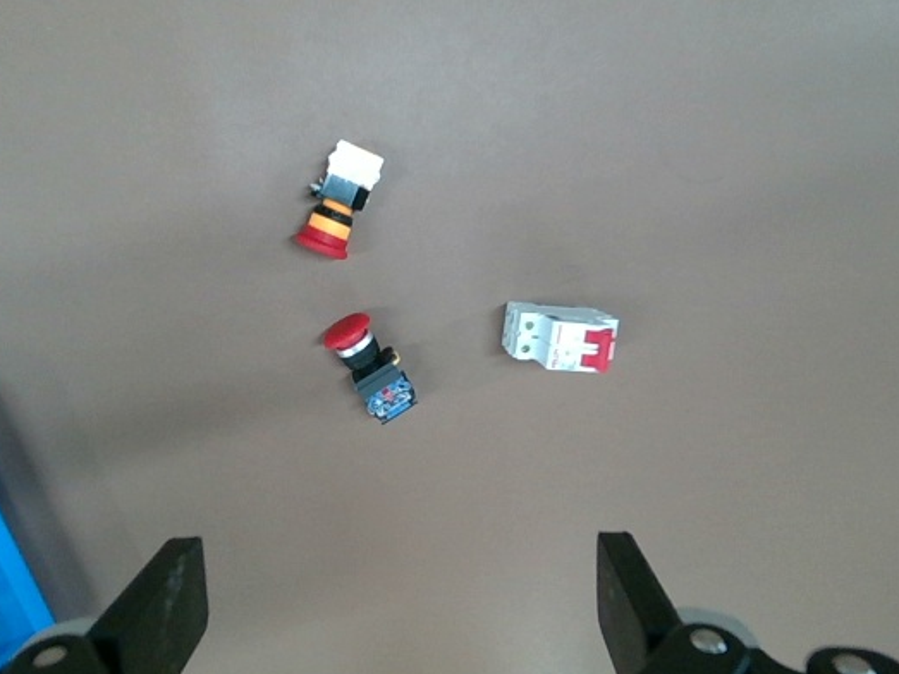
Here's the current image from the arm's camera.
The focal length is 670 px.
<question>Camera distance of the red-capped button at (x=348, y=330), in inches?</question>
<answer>18.7 inches</answer>
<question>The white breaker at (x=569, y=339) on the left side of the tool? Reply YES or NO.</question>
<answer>NO</answer>
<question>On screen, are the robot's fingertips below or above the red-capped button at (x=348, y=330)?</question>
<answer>below</answer>
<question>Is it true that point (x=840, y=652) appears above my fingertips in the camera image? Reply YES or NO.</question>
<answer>NO</answer>
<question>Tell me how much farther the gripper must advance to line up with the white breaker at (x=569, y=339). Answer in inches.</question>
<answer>12.0 inches</answer>
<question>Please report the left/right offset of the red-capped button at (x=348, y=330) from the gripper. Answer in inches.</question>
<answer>2.2 inches to the left</answer>
